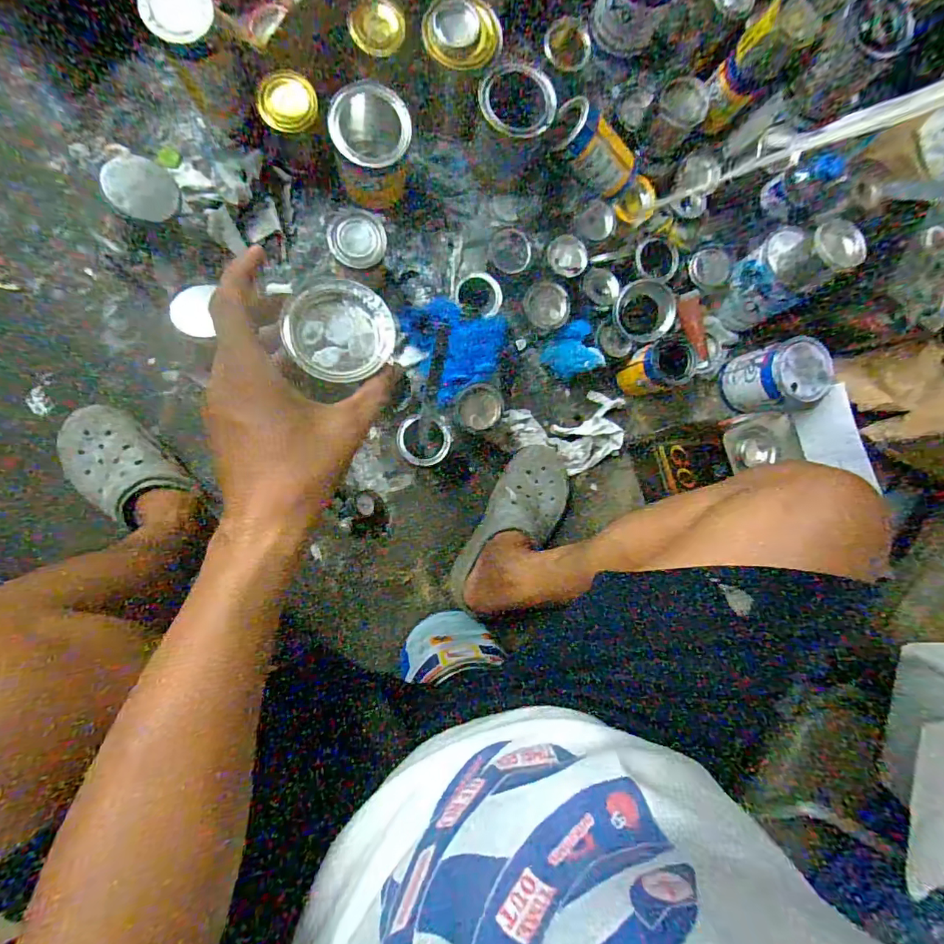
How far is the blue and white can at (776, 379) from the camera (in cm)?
81.3
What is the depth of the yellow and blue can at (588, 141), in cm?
69.8
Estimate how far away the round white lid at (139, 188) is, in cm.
59.1
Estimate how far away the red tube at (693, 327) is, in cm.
77.5
